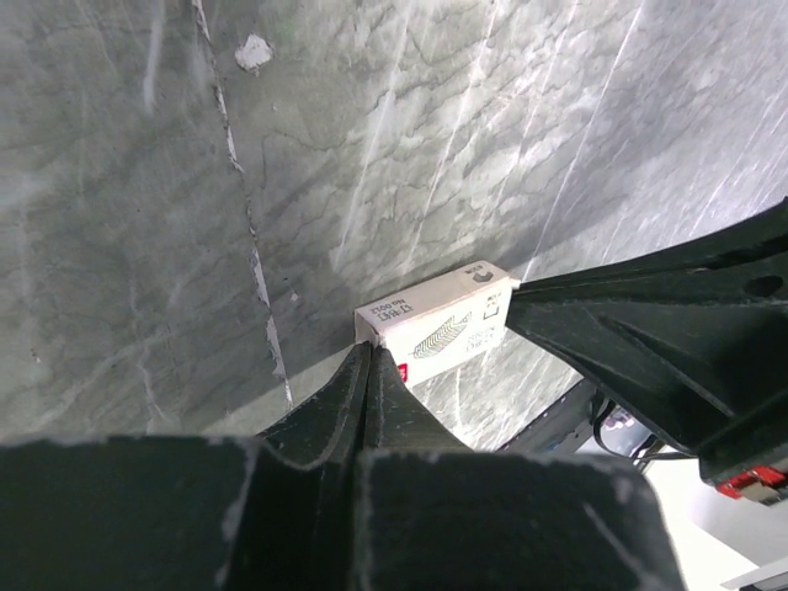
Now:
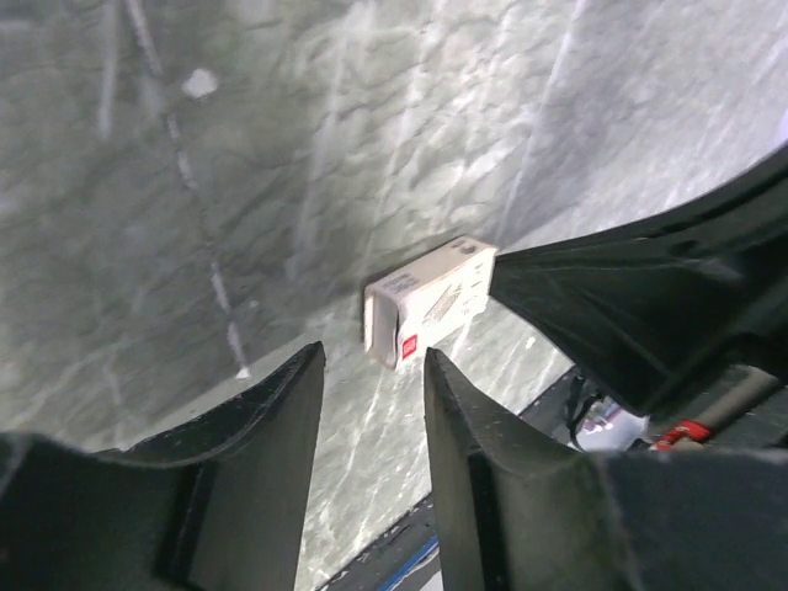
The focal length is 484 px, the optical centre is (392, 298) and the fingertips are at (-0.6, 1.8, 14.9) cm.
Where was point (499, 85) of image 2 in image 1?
[564, 65]
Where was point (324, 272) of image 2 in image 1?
[369, 264]
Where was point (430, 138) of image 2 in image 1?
[488, 121]
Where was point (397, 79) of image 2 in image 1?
[460, 55]
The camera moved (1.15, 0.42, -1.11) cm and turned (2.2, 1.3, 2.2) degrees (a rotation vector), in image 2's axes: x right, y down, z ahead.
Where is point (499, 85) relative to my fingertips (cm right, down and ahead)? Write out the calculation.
Same point in image 1: (564, 65)
Lens distortion: small
With the camera's turn undone = (564, 65) rotated by (-2.2, -1.3, -2.2) degrees = (540, 83)
Shift in x = 540 - 499 = 41 px
Pixels from centre = 540 - 392 = 148 px
Depth = (focal length × move right - pixels from centre × move ahead) / shift = (484 × 1.15 - 148 × (-1.11)) / 41 = (556.6 - (-164.28)) / 41 = 720.88 / 41 = 17.6 cm
Right of the camera = (x - centre x) × depth / focal length = (499 - 392) × 17.6 / 484 = 3.9 cm
Down from the camera = (y - centre y) × depth / focal length = (85 - 298) × 17.6 / 484 = -7.7 cm
Offset = (right, down, depth) - fingertips = (3.9, -7.7, 17.6) - (-0.6, 1.8, 14.9) = (4.5, -9.5, 2.7) cm
Between the fingers? no
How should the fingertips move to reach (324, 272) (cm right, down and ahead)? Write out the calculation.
Same point in image 1: (369, 264)
Lens distortion: small
With the camera's turn undone = (369, 264) rotated by (-2.2, -1.3, -2.2) degrees = (357, 284)
Shift in x = 357 - 324 = 33 px
Pixels from centre = 357 - 392 = -35 px
Depth = (focal length × move right - pixels from centre × move ahead) / shift = (484 × 1.15 - (-35) × (-1.11)) / 33 = (556.6 - 38.85) / 33 = 517.75 / 33 = 15.7 cm
Right of the camera = (x - centre x) × depth / focal length = (324 - 392) × 15.7 / 484 = -2.2 cm
Down from the camera = (y - centre y) × depth / focal length = (272 - 298) × 15.7 / 484 = -0.8 cm
Offset = (right, down, depth) - fingertips = (-2.2, -0.8, 15.7) - (-0.6, 1.8, 14.9) = (-1.6, -2.6, 0.8) cm
Between the fingers? no
